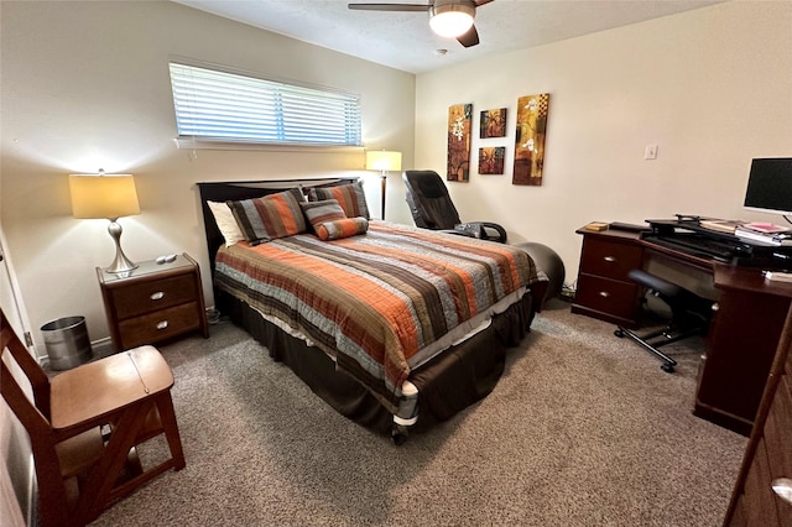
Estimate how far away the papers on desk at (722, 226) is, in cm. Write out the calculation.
Opposite edges: (699, 221), (739, 225)
True size ≈ 26.4 cm
Size in pixels = √((739 − 699)² + (225 − 221)²) = 40 px
Focal length ≈ 350 px
Depth = focal length × true size / size in pixels = 350 × 26.4 / 40 = 231.0 cm
